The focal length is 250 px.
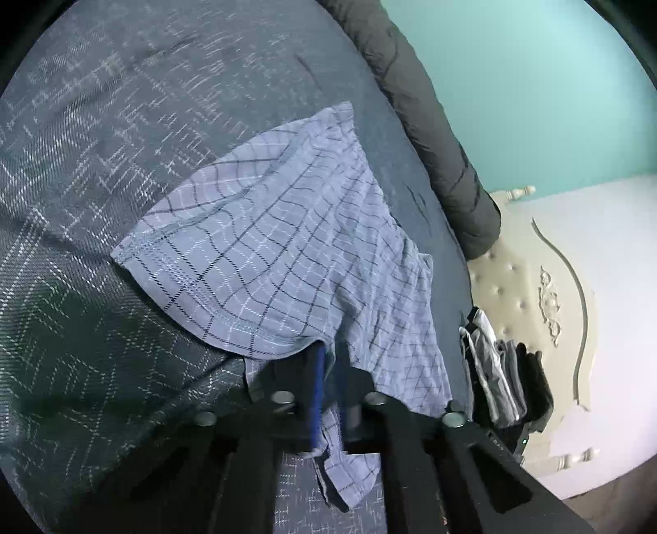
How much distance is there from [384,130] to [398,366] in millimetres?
470

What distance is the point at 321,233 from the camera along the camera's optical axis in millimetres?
169

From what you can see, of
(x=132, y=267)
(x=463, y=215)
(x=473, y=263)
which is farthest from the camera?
(x=473, y=263)

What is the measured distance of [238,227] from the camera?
111 millimetres

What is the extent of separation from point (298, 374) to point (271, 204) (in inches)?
3.54

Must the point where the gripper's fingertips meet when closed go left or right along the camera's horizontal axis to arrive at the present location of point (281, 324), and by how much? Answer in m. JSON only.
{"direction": "left", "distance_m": 0.023}

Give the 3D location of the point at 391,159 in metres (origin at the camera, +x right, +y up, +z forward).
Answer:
(0.117, 0.229, 0.432)

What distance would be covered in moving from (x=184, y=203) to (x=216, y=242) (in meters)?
0.023

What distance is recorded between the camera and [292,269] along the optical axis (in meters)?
0.138

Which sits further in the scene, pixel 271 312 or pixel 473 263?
pixel 473 263

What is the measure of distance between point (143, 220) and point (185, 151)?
0.137 feet

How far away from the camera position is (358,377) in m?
0.097

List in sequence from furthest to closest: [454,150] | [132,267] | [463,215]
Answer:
1. [463,215]
2. [454,150]
3. [132,267]

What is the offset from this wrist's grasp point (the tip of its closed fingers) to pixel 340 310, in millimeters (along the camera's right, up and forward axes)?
(8, 14, 39)

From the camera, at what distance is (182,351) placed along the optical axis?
3.36 inches

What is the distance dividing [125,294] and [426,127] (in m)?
0.889

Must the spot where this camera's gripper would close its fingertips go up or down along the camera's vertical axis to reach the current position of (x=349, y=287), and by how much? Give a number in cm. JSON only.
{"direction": "up", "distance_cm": 2.9}

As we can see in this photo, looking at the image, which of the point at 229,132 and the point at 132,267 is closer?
the point at 132,267

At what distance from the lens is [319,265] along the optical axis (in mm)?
159

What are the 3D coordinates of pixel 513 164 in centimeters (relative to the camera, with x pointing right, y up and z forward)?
(98.8, 62.1, 98.8)

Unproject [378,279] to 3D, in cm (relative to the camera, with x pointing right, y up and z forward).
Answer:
(4.5, 0.1, 22.9)

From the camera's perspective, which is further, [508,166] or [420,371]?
[508,166]

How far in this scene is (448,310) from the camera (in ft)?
2.000

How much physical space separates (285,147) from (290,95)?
0.234 feet

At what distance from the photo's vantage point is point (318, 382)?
0.092m

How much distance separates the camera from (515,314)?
86.6cm

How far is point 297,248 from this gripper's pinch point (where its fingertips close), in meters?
0.058
